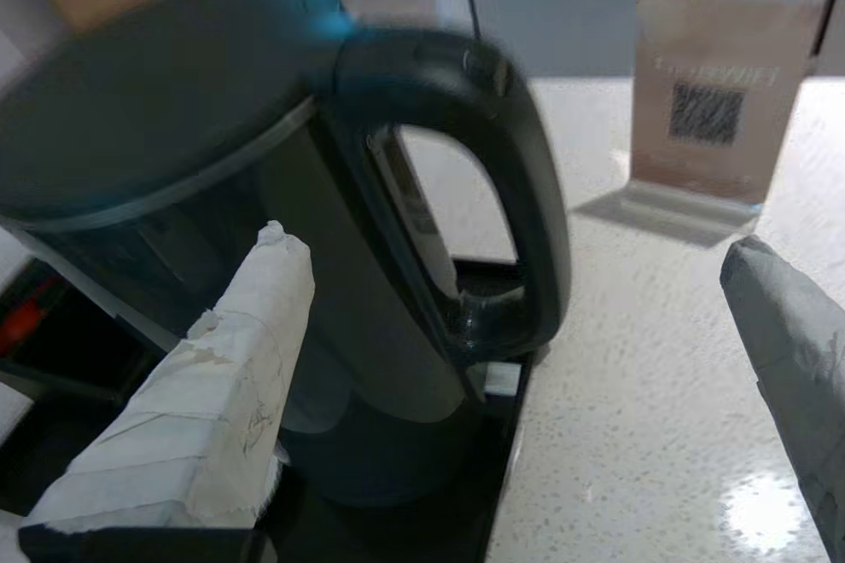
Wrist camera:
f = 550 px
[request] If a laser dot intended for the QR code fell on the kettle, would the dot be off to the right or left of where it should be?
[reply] Left
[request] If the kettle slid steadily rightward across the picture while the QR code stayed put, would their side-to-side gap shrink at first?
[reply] Yes
